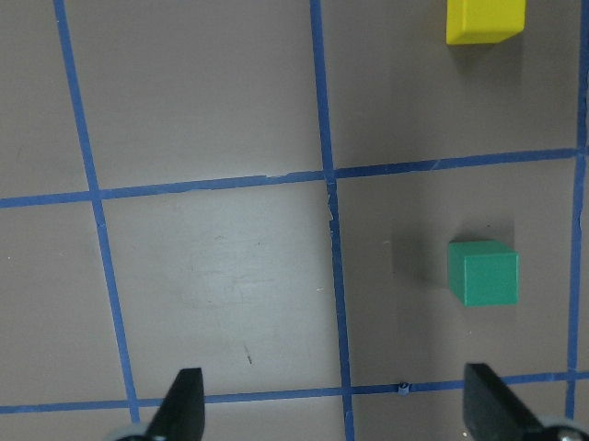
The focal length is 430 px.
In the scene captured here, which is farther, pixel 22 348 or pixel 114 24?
pixel 22 348

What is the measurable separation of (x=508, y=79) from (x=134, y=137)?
362 mm

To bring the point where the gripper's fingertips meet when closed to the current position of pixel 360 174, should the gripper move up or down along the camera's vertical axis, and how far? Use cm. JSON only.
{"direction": "up", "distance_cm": 10.5}

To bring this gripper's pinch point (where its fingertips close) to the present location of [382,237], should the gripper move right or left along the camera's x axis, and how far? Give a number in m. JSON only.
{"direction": "right", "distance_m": 0.074}

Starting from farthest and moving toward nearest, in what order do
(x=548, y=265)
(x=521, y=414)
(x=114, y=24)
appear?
(x=548, y=265), (x=114, y=24), (x=521, y=414)

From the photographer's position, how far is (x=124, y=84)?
0.412 metres

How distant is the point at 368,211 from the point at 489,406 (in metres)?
0.310

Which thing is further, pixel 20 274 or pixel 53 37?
pixel 20 274

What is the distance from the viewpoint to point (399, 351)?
1.498ft

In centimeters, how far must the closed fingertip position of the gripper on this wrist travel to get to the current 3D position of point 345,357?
31.6

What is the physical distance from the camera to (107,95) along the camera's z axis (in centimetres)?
41.5

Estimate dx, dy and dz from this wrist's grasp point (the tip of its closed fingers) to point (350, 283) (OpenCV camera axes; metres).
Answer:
(0.043, 0.006, 0.283)

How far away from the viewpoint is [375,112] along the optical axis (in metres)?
0.409

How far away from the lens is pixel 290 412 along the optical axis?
0.476 meters

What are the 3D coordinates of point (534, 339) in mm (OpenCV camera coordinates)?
(250, 124, 448)

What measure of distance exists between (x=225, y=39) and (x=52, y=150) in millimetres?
205

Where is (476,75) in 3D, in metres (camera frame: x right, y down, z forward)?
(0.168, -0.137, 0.399)

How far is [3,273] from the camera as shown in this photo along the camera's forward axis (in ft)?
1.496

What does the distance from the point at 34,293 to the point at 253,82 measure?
325mm

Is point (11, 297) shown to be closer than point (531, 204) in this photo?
No

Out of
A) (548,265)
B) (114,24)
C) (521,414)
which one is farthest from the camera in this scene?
(548,265)

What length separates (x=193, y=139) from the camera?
42.0 cm

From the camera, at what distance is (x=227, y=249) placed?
44.1 centimetres

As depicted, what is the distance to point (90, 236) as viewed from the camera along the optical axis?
44.4 centimetres

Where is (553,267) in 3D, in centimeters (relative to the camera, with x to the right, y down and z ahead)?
(26.0, 4.6, 43.2)

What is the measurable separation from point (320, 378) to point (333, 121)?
273mm

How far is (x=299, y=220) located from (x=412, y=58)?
0.616 feet
